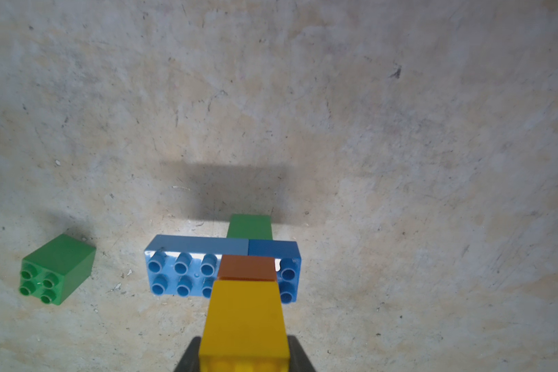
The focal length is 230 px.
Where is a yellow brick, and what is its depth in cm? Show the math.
Pixel: (244, 348)
Opposite edges: (201, 341), (287, 341)
Size in pixels = 287 - 201 = 86 px
Real size ≈ 3.1 cm
Depth = focal length × real size / size in pixels = 230 × 3.1 / 86 = 8.3 cm
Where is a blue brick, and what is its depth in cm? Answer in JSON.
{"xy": [182, 260], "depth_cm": 13.8}
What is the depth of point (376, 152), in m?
0.171
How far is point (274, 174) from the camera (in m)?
0.181
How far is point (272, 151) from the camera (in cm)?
17.5
